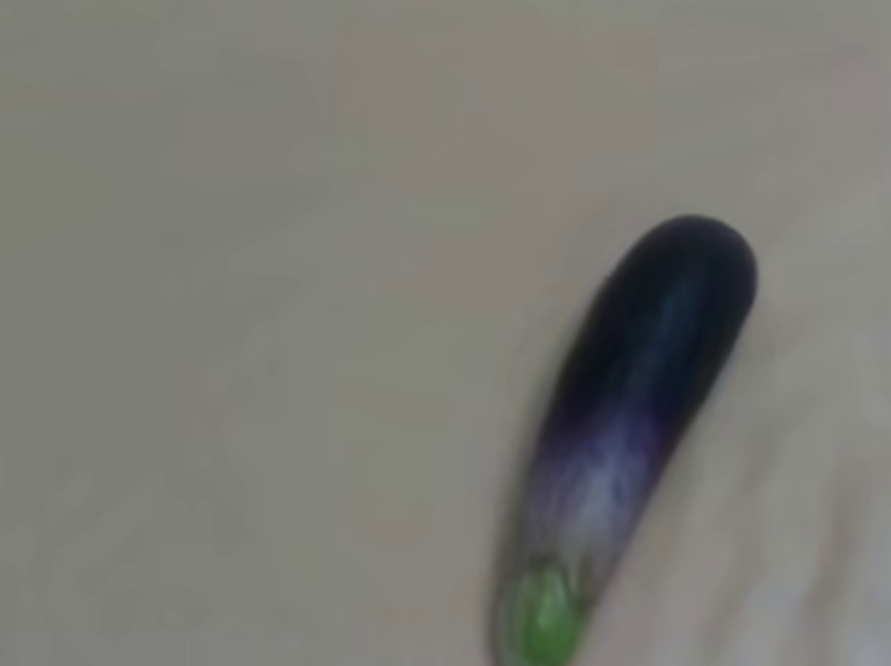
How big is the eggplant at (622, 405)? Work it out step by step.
True size ≈ 14.3 cm
Edge pixels: (496, 658), (714, 222)
Size in pixels = √((714 - 496)² + (658 - 222)²) = 487 px
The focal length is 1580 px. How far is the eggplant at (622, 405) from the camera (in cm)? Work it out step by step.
Depth = focal length · true size / size in pixels = 1580 · 14.3 / 487 = 46.4 cm
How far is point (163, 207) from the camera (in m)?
0.54
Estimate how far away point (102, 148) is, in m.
0.56
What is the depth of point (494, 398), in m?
0.48
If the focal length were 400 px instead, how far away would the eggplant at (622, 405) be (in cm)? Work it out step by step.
Depth = focal length · true size / size in pixels = 400 · 14.3 / 487 = 11.7 cm
